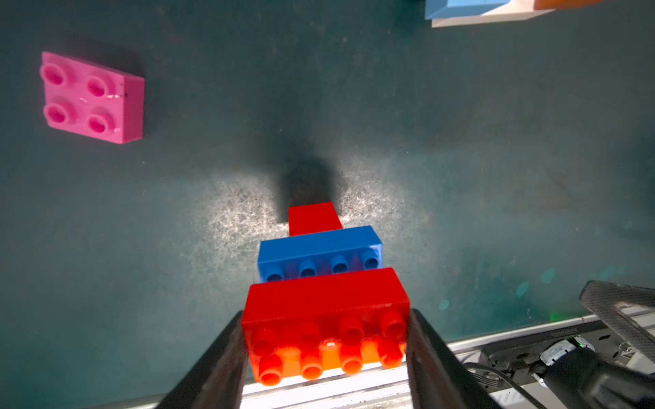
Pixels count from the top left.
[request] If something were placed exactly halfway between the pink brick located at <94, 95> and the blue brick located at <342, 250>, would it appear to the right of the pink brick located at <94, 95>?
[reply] yes
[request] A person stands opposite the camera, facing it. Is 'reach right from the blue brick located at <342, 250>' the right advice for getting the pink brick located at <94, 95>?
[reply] yes
